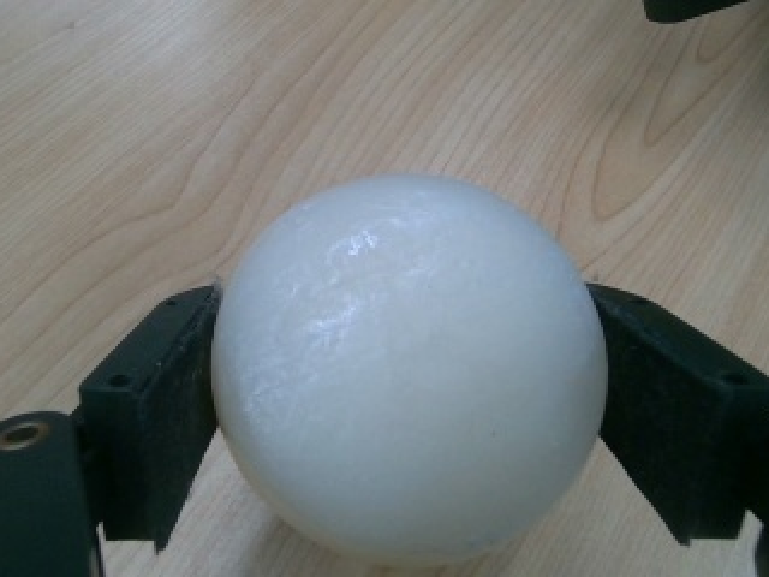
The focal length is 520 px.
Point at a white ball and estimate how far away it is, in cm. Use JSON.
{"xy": [412, 366], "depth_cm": 7.0}
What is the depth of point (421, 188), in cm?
8.3
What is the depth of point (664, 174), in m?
0.178
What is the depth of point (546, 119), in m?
0.188
